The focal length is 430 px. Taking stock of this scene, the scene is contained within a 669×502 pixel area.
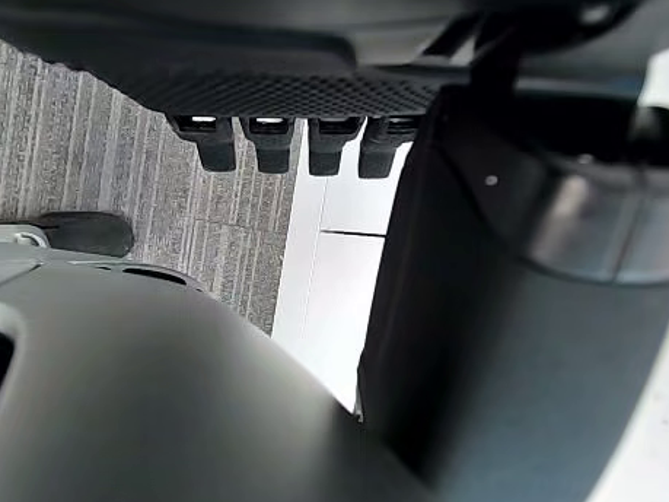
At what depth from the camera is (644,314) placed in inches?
1.84

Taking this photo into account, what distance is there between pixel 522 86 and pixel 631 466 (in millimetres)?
325

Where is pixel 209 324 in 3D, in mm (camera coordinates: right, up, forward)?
(-20, -12, 68)

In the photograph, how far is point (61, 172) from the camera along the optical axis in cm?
50.2

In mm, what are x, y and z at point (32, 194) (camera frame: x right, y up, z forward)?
(-355, 66, 488)

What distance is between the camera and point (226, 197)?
61.8 centimetres

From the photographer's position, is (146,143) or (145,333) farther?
(146,143)

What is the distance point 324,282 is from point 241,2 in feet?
1.765

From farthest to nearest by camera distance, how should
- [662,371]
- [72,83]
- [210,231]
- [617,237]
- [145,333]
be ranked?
[210,231]
[72,83]
[662,371]
[145,333]
[617,237]

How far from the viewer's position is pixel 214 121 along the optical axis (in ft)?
0.413

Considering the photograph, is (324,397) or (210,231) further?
(210,231)

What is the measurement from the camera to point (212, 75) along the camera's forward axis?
0.076 m

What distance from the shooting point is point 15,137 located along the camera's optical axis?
0.473 metres

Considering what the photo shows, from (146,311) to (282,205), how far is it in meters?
0.610

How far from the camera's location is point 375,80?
7.3 cm

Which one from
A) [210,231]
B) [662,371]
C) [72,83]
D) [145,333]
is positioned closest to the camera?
[145,333]

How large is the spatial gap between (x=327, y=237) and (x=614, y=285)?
0.547 meters

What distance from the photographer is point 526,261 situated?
0.043 m

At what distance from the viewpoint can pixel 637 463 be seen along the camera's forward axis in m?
0.283

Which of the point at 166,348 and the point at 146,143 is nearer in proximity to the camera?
the point at 166,348

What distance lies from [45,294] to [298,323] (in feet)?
1.841

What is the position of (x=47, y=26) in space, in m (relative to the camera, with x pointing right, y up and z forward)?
(-0.036, 0.028, 0.052)
